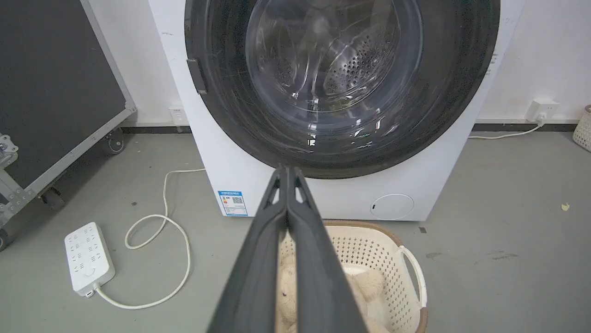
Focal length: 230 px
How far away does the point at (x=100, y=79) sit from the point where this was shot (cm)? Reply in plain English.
Seen from the camera, the point at (x=100, y=79) lies at a depth of 93.2 cm.
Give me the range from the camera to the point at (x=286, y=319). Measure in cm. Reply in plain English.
From the lens, the point at (x=286, y=319) is about 43.4 cm away.
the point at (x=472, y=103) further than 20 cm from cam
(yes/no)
yes
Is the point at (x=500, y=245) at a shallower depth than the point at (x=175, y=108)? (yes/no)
yes
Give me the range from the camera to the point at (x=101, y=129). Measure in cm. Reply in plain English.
The point at (x=101, y=129) appears at a camera distance of 94.3 cm.
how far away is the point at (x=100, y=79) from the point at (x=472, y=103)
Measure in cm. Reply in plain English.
The distance from the point at (x=472, y=103) to the point at (x=100, y=79) is 129.0 cm.
